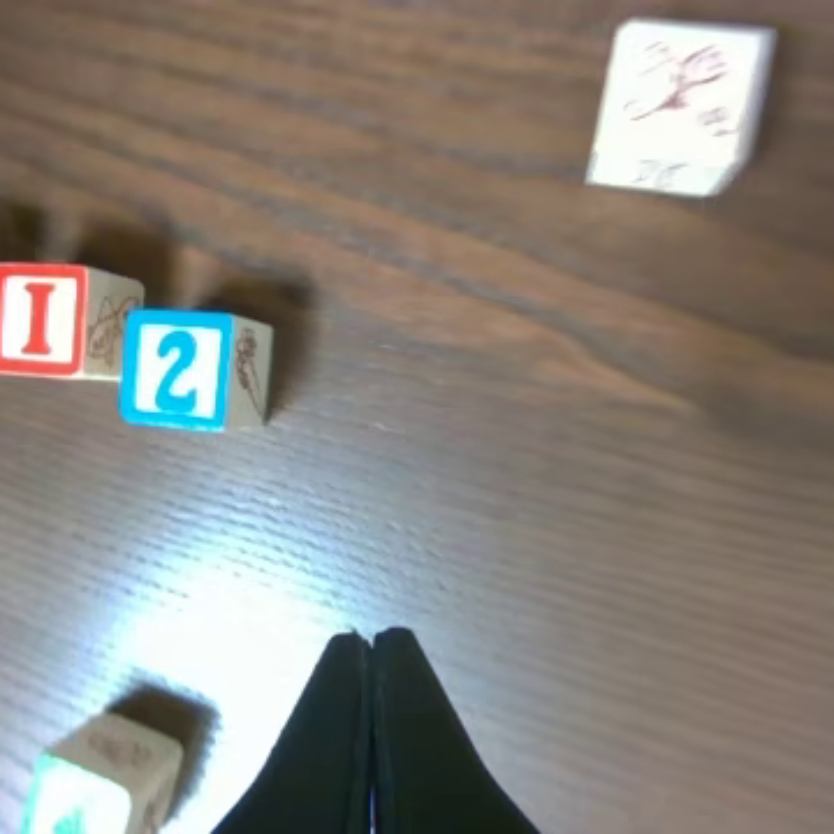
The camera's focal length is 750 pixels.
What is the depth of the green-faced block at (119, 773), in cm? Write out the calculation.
True span ≈ 3.9 cm
Edge pixels: (35, 773), (179, 773)
Span in pixels = 179 − 35 = 144 px
Distance from the camera = focal length × true span ÷ span in pixels = 750 × 3.9 ÷ 144 = 20.3 cm
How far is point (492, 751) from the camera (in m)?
0.203
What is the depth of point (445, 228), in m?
0.204
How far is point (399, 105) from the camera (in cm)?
20.7
